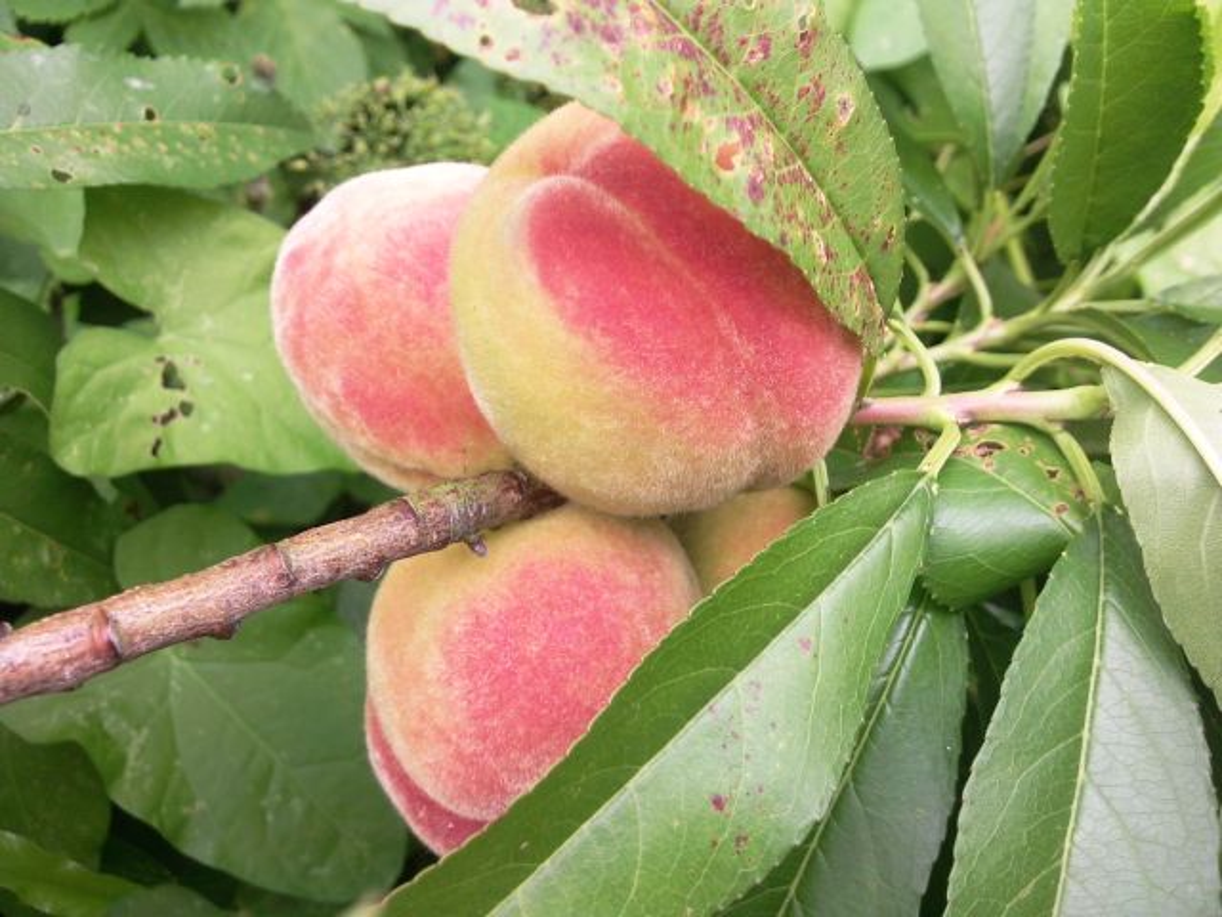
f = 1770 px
Let me know the depth of the small green bud cluster at pixel 394,130. Answer: 0.417 metres.
Is it the case that the green leaf at pixel 186,350 is closer to the camera than the spot at pixel 755,354? Answer: No.
what is distance of the ripe peach at pixel 638,329 to the camera Answer: 0.242 metres.
